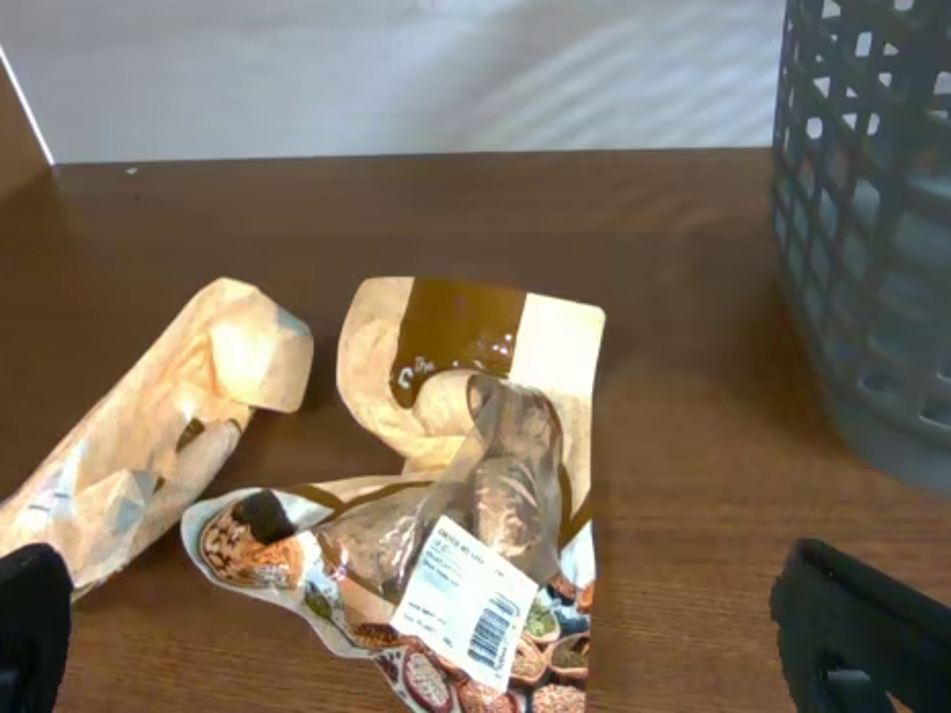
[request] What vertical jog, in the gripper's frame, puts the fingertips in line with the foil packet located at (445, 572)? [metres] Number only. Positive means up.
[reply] -0.093
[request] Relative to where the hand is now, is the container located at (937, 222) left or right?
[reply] right
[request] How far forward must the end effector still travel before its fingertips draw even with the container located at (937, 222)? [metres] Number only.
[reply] 0.143
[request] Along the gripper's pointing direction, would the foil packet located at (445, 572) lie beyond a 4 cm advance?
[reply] yes
